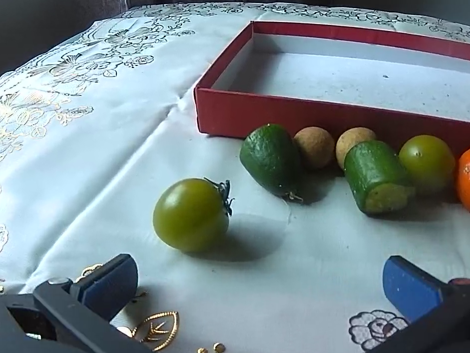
<question>Need the closer of the dark green fruit seen at 269,153 and the shallow red cardboard tray to the camera.
a. the shallow red cardboard tray b. the dark green fruit</question>
<answer>b.</answer>
<question>Before I do anything, I need to know how wide the dark green fruit seen at 269,153 is.
a. 8.7 cm b. 4.9 cm c. 1.6 cm d. 2.8 cm</question>
<answer>d.</answer>
<question>1.5 cm: is the green tomato seen at 192,214 wider than that?
a. No b. Yes</question>
<answer>b.</answer>
<question>Roughly how long would you say the dark green fruit seen at 269,153 is?
a. 8.2 cm b. 4.0 cm</question>
<answer>b.</answer>
<question>How far off is the green tomato seen at 192,214 from whoever took this picture?
a. 32.2 cm b. 7.4 cm c. 15.4 cm d. 3.6 cm</question>
<answer>c.</answer>
